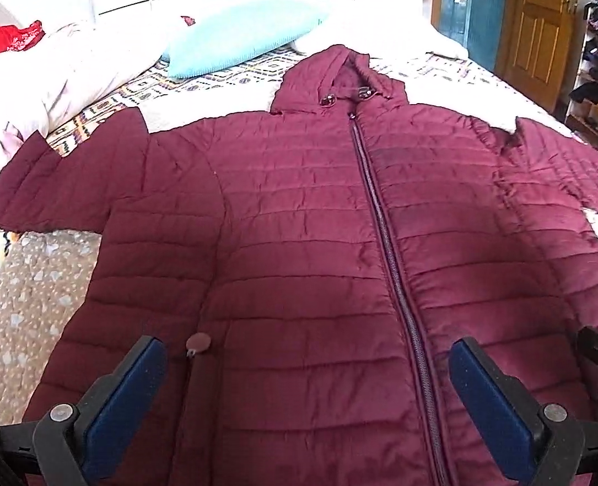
distance the spot at x=335, y=10 and the spot at x=468, y=436
Answer in inches. -> 37.7
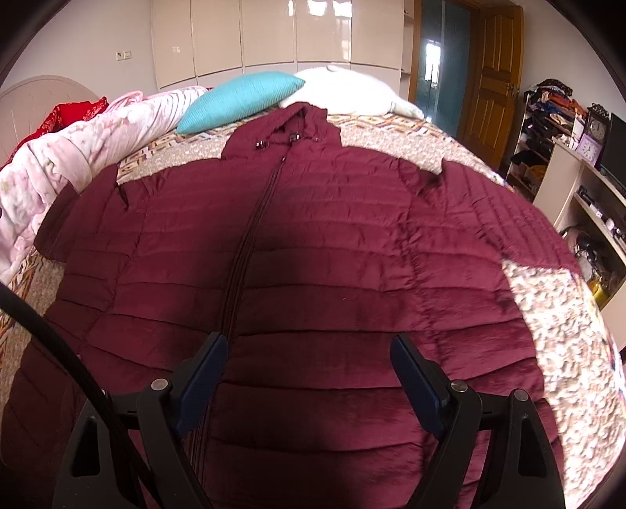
distance the spot at x=246, y=332 and the spot at x=320, y=438
Answer in inches. -> 3.4
